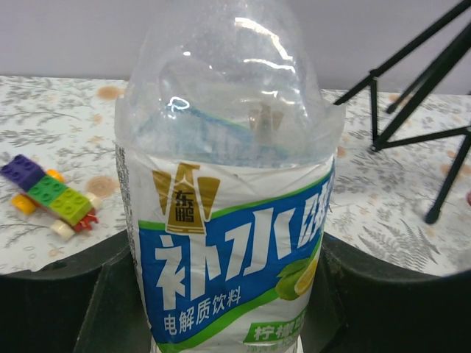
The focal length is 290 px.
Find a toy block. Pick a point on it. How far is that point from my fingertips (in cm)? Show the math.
Where the fingertips would meet: pixel (227, 214), depth ≈ 14.9 cm
Toy block: pixel (22, 170), depth ≈ 32.5 cm
Forward = object depth - fingertip depth = 32.5 - 14.9 = 17.6 cm
Right of the fingertips ≈ -23.5 cm
Down from the fingertips ≈ -2.7 cm
Straight-line distance = √(forward² + right² + down²) = √(17.6² + (-23.5)² + (-2.7)²) = 29.5 cm
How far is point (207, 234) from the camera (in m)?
0.074
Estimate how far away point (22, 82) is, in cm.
50.0
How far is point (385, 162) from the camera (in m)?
0.524
